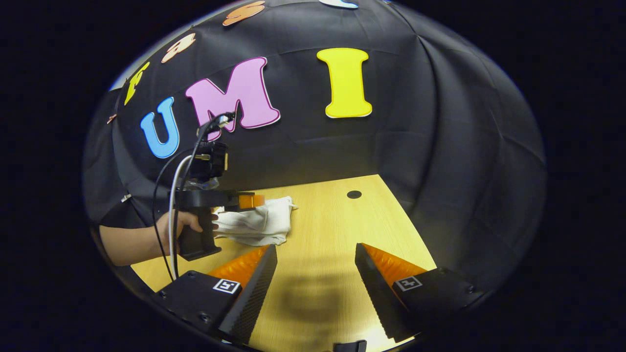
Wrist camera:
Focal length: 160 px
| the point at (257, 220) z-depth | 44.5 cm. |
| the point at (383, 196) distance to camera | 51.9 cm. |
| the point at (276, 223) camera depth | 45.1 cm. |
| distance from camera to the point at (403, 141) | 55.0 cm. |
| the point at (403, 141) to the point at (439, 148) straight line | 16.7 cm. |
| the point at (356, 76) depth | 40.2 cm. |
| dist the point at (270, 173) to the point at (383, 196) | 46.1 cm. |
